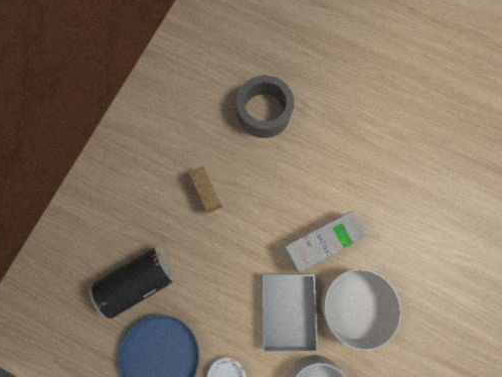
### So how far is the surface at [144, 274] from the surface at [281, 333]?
approx. 248 mm

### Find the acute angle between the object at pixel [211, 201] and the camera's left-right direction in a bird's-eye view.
approx. 64 deg

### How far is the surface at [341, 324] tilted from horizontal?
approx. 0 deg

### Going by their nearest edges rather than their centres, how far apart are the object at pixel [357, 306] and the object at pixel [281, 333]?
approx. 11 mm

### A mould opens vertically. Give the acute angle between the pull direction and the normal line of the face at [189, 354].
approx. 0 deg

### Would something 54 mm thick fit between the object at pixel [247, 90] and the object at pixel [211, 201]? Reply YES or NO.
YES

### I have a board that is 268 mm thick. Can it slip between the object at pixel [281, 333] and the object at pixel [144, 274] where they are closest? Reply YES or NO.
NO

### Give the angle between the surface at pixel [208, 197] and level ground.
approx. 0 deg

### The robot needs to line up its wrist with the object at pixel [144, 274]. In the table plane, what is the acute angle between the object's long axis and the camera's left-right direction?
approx. 30 deg

